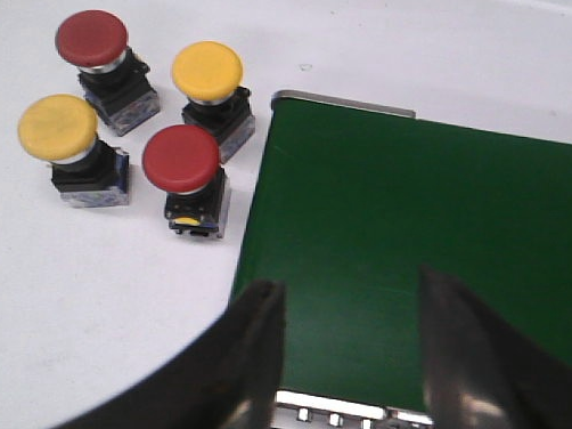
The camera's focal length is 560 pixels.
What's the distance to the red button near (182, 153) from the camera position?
around 28.6 cm
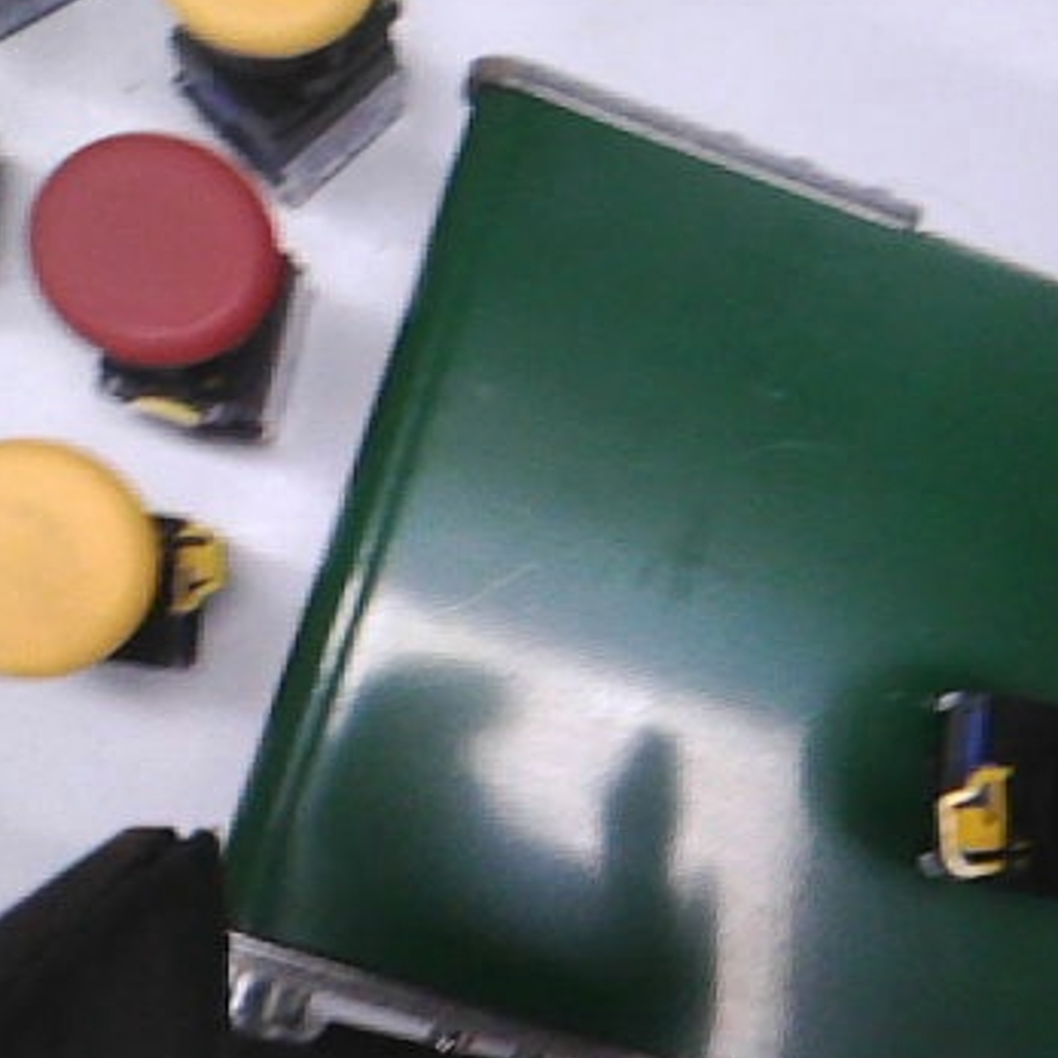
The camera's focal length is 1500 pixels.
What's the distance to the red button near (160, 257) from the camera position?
around 23.9 cm
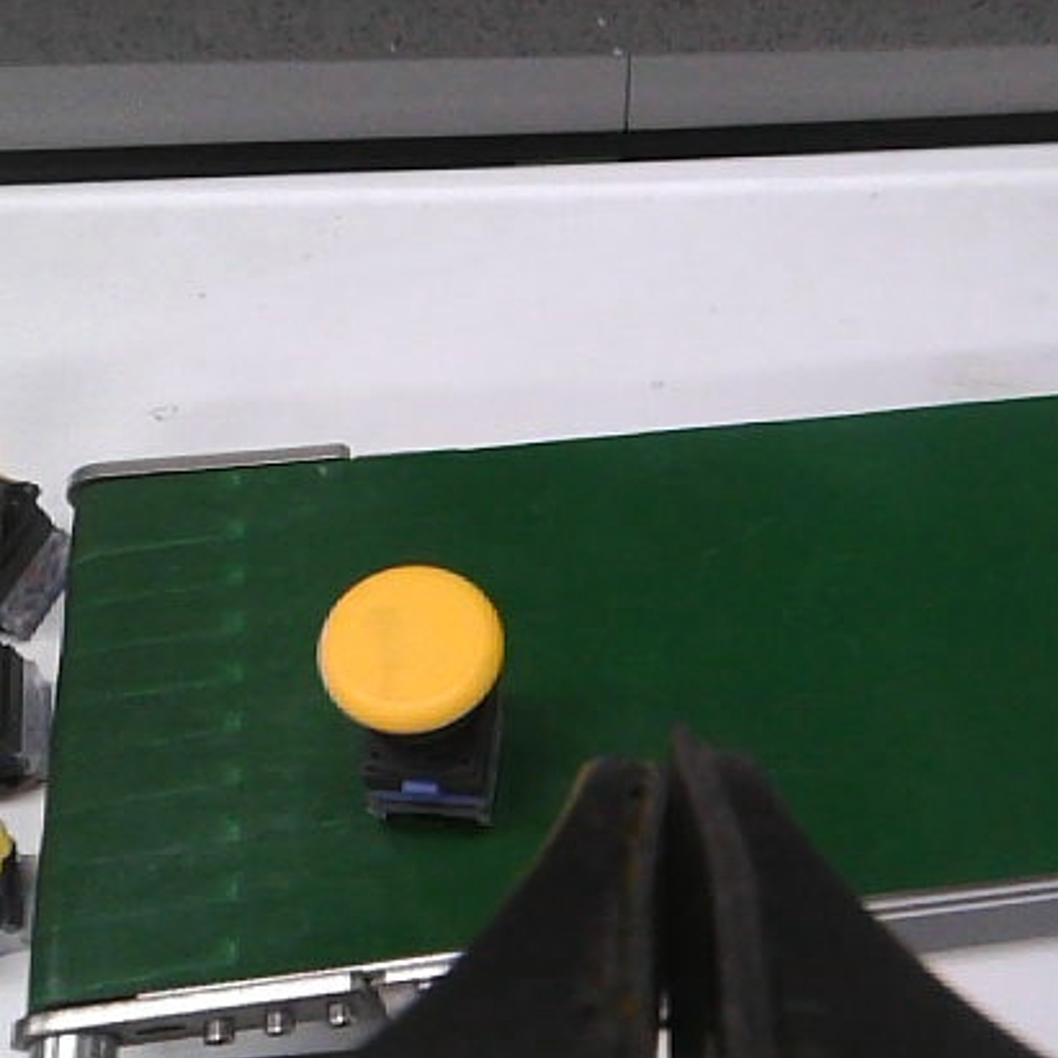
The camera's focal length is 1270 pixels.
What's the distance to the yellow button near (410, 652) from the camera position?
around 27.5 cm
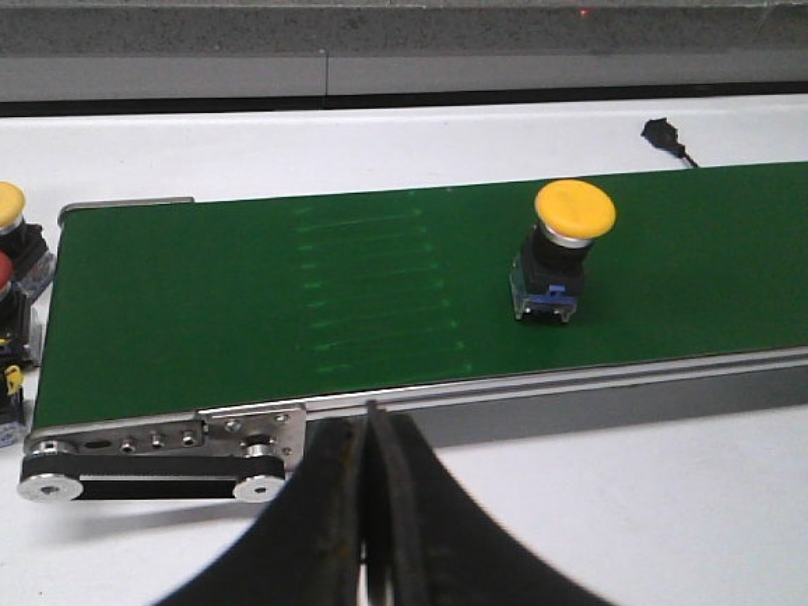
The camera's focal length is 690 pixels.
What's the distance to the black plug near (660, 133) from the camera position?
around 61.5 cm
